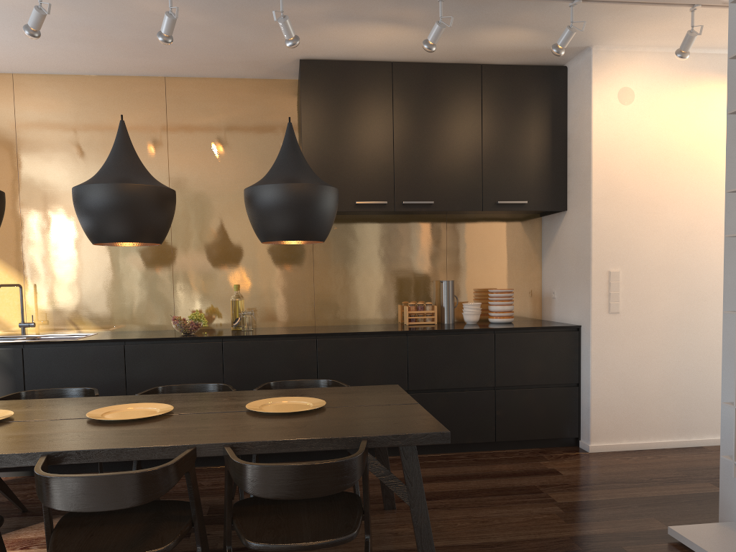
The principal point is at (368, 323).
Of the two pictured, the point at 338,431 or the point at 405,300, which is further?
the point at 405,300

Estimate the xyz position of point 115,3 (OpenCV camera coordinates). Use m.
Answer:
(-1.39, -1.77, 3.51)

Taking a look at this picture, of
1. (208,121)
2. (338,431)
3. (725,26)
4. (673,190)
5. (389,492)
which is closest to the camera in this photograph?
(338,431)

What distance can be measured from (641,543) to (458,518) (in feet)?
2.85

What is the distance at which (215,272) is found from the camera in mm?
4894

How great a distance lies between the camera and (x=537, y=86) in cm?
464

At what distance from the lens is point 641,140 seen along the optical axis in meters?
4.38

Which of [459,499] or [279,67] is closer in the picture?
[459,499]

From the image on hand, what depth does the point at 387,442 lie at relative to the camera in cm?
231

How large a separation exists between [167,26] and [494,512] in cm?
306

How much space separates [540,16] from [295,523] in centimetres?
323

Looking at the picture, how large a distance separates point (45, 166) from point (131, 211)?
8.84ft

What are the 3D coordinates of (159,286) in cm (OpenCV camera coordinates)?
(-159, -29, 485)

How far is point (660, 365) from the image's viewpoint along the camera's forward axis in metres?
4.51

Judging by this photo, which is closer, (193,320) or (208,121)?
(193,320)

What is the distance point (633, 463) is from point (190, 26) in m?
3.94

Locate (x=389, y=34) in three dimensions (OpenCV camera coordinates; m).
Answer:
(0.13, -1.83, 4.01)

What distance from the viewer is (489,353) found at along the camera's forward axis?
4489 mm

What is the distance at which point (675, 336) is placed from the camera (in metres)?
4.51

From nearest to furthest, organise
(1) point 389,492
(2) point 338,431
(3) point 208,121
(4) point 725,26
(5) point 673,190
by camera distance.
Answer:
1. (2) point 338,431
2. (1) point 389,492
3. (4) point 725,26
4. (5) point 673,190
5. (3) point 208,121

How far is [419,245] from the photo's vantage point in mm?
5086

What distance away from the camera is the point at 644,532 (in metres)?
3.06

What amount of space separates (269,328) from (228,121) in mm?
1612
